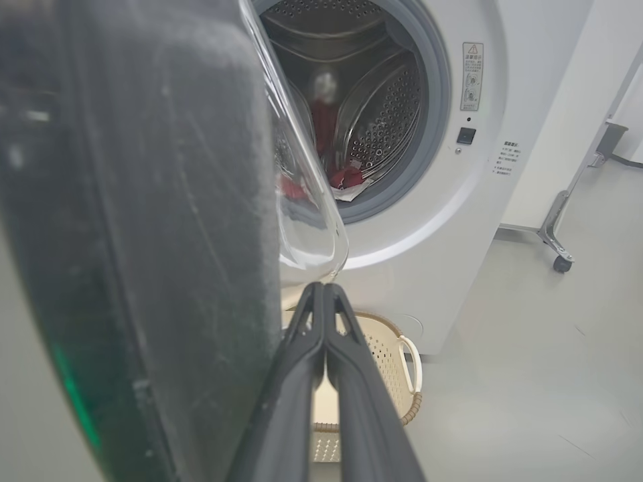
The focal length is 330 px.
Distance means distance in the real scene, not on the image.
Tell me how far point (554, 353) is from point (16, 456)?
3.649ft

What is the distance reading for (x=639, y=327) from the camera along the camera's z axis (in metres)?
1.028

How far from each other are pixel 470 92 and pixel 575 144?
0.902 m

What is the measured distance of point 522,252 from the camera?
4.153ft

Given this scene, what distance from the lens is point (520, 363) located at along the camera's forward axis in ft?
2.553

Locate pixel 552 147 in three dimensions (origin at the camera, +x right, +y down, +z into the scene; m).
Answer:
(0.753, -0.305, 1.071)

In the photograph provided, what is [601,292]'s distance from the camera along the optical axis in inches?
45.60

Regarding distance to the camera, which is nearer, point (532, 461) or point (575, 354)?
point (532, 461)

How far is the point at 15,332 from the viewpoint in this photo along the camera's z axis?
1.829ft

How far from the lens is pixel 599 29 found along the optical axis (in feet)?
2.905

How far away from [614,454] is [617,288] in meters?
0.837

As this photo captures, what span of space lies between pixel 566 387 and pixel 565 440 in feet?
0.529

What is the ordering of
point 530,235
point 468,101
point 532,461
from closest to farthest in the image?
point 468,101
point 532,461
point 530,235

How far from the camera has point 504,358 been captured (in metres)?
0.781

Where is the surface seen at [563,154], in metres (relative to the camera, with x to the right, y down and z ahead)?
(0.801, -0.287, 1.082)

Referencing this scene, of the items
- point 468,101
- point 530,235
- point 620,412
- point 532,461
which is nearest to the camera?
point 468,101

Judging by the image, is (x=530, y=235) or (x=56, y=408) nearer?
(x=56, y=408)

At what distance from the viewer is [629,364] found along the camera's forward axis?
0.863 metres

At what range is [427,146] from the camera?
0.471m

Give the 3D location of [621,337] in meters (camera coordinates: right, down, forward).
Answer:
(0.916, 0.292, 0.962)

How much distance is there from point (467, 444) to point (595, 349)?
591 mm

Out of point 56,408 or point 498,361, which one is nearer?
point 56,408

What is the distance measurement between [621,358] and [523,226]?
20.30 inches
